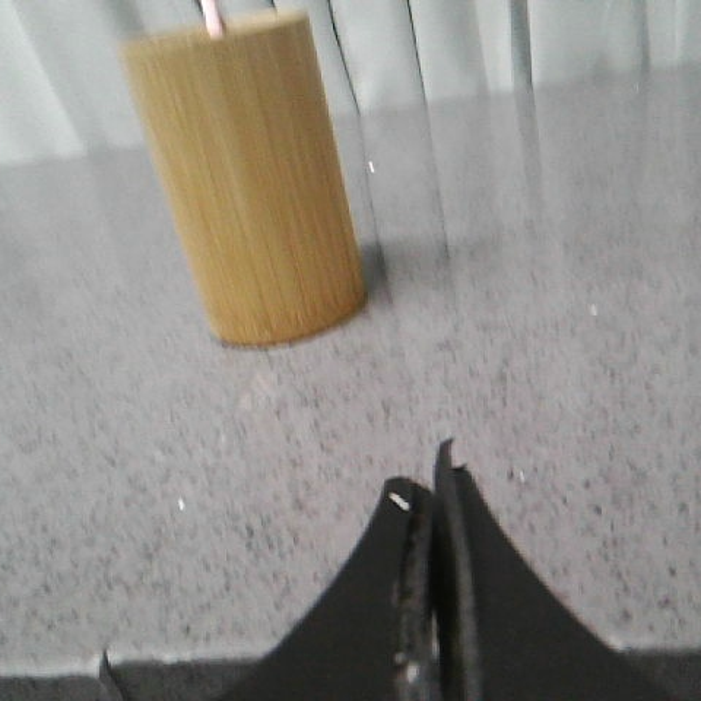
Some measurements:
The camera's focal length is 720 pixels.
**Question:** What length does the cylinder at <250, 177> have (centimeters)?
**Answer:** Roughly 12.9cm

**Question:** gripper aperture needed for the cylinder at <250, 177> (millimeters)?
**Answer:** Roughly 75mm

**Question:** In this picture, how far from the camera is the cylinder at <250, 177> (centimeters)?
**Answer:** Roughly 29.6cm

